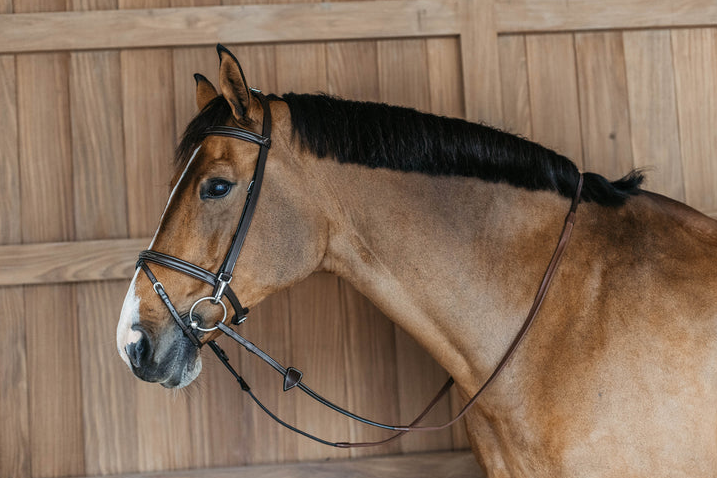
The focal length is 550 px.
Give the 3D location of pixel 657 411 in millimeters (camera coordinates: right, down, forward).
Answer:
(652, 376, 1204)

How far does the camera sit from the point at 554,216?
54.0 inches

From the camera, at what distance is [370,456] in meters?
1.97

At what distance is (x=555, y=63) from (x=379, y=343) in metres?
1.24

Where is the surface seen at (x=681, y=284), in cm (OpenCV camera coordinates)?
(75, 11, 129)

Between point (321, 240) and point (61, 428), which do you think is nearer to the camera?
point (321, 240)

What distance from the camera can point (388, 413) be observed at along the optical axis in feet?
6.45

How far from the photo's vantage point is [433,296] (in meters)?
1.34

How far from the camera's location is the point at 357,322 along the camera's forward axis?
1.98 meters

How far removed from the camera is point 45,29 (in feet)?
6.41

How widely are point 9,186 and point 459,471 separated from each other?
6.22 ft

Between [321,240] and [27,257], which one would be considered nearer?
[321,240]

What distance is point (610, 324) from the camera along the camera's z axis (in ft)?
4.14

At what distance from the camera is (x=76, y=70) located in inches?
78.1

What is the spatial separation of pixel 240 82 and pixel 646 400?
3.79 ft

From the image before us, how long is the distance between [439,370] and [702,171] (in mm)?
1248

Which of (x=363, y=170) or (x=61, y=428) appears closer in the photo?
(x=363, y=170)

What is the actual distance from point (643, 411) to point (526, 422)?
0.82 ft

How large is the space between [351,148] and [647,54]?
1428mm

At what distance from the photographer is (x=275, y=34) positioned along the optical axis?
6.51 ft

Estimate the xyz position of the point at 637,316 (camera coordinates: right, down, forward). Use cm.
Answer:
(64, 18, 126)
